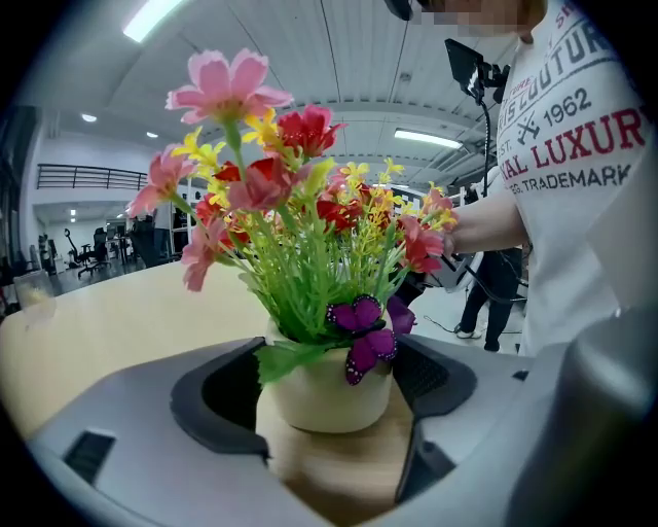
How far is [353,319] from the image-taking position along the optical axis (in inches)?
3.79

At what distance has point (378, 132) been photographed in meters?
2.501

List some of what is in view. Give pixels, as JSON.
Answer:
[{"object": "little purple butterfly", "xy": [362, 335]}, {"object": "flower pot", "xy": [327, 396]}]

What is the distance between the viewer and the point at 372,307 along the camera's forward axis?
9.9 cm

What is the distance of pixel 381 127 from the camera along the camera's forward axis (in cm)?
231.7

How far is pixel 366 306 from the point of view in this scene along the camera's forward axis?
0.099 m

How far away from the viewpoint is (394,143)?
2.850m
